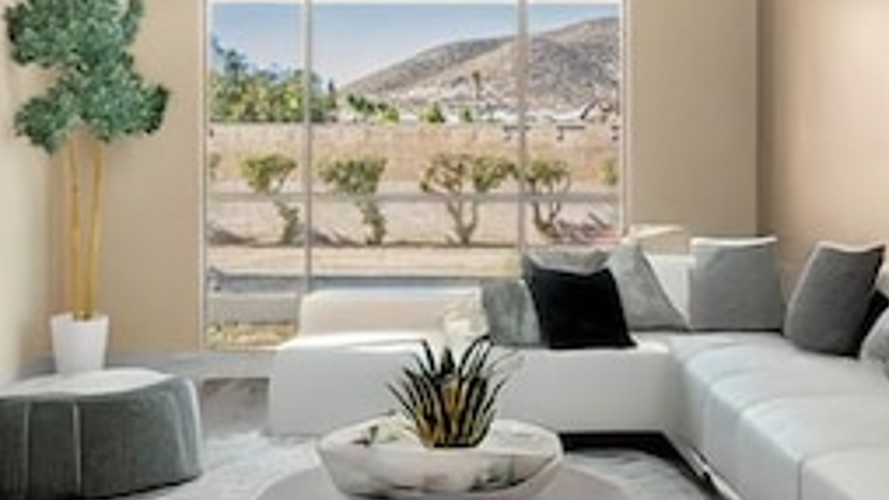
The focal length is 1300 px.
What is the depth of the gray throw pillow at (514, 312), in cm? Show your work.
Edges: (499, 276), (518, 348)
True size ≈ 33.9 cm
Apparent size = sqrt((518 - 499)^2 + (348 - 276)^2) = 74 px
Depth = focal length * true size / apparent size = 1300 * 33.9 / 74 = 595.5 cm
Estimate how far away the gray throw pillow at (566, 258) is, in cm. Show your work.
Edges: (523, 259), (609, 260)
True size ≈ 40.0 cm
Apparent size = sqrt((609 - 523)^2 + (260 - 259)^2) = 86 px
Depth = focal length * true size / apparent size = 1300 * 40.0 / 86 = 604.7 cm
